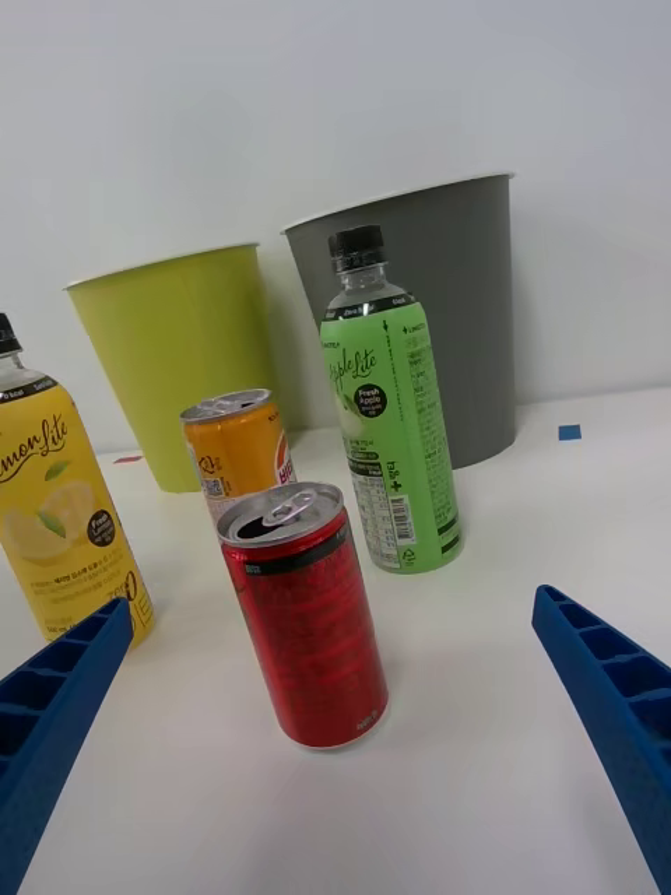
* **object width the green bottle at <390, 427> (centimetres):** 6.1
